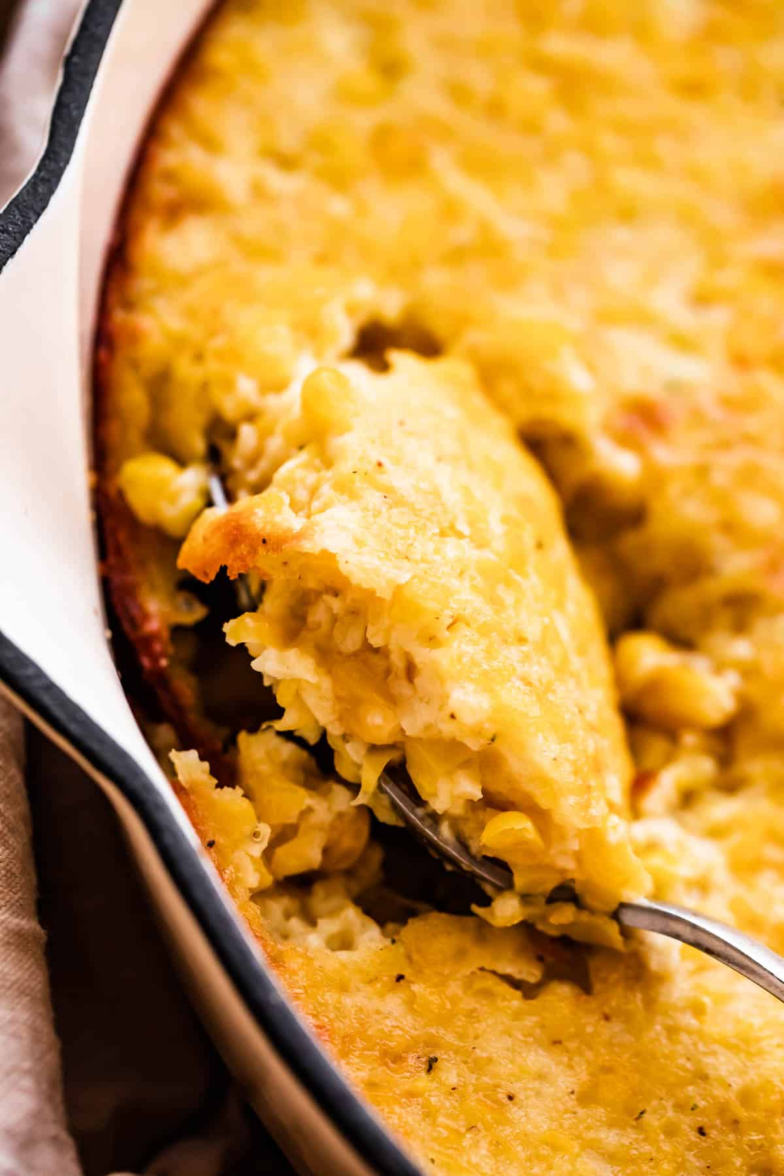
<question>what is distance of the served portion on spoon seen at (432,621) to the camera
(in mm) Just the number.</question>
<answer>223</answer>
